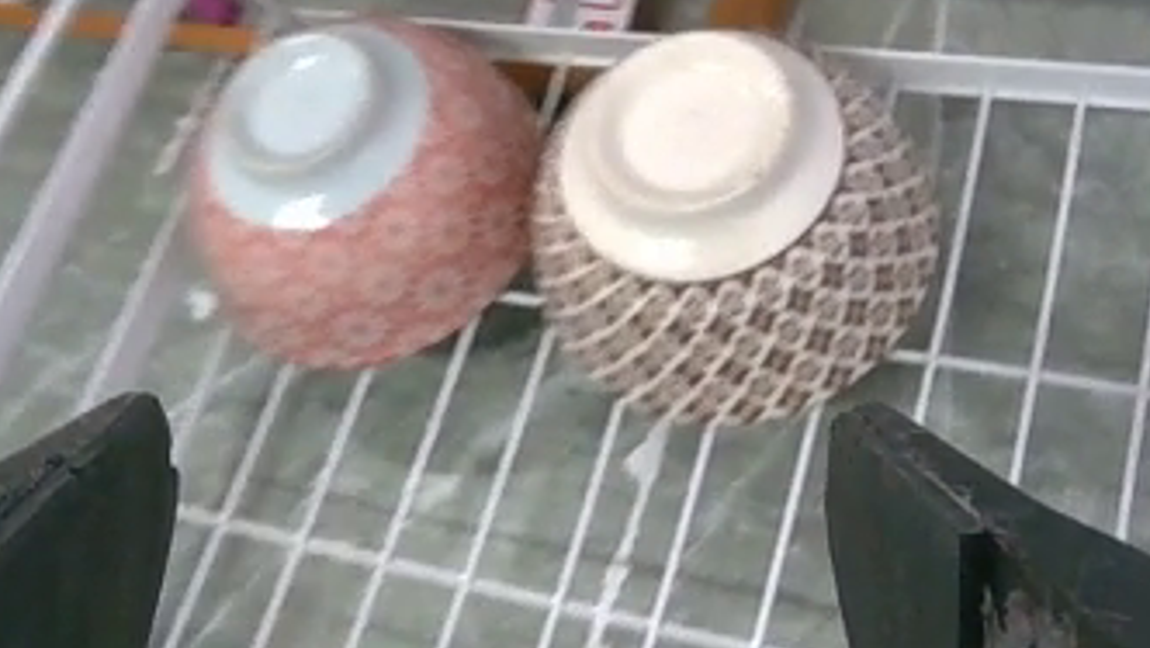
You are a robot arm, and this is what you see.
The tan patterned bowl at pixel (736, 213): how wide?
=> Approximately 107 millimetres.
